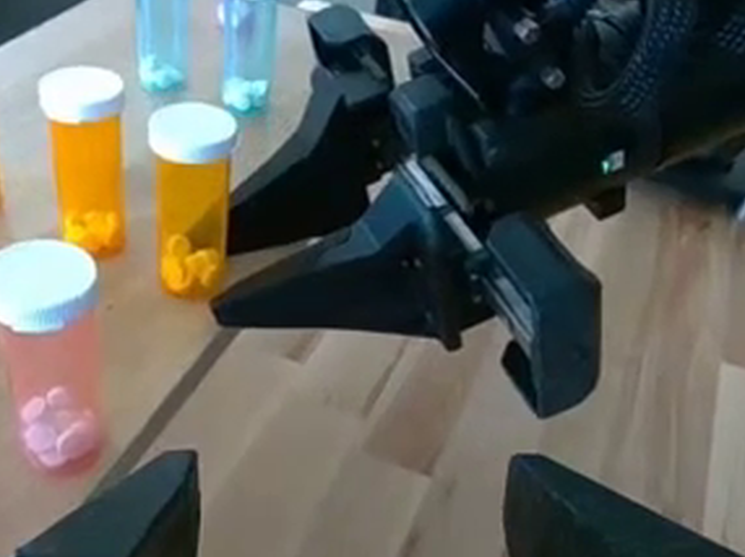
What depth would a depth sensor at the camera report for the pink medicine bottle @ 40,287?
The image puts the pink medicine bottle @ 40,287 at a depth of 7.8 inches.
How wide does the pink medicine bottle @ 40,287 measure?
For the pink medicine bottle @ 40,287, the width is 0.9 inches.
